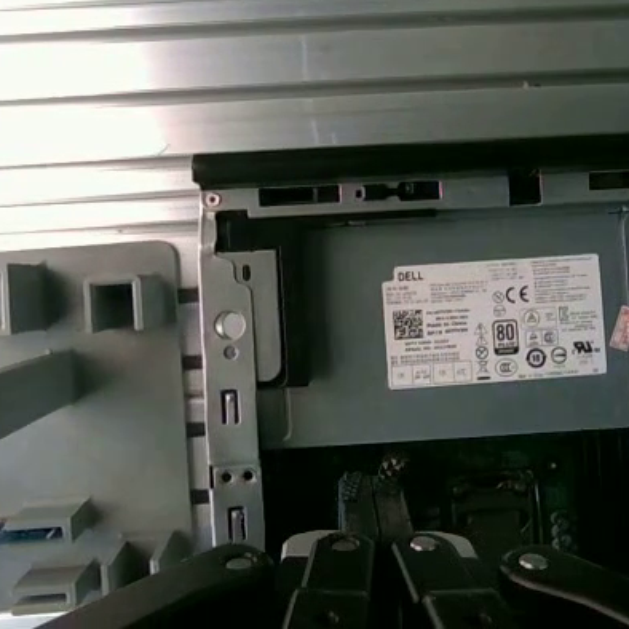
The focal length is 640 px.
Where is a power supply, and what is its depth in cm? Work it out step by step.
Pixel: (462, 342)
Edges: (443, 209), (456, 436)
Apparent span = √((456 − 443)² + (436 − 209)²) = 227 px
Physical span ≈ 7.9 cm
Depth = focal length × physical span ÷ apparent span = 640 × 7.9 ÷ 227 = 22.3 cm
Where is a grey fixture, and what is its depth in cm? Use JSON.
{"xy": [61, 390], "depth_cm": 35.0}
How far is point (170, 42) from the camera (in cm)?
38.1
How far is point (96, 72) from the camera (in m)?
0.379
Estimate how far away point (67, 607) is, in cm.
34.2
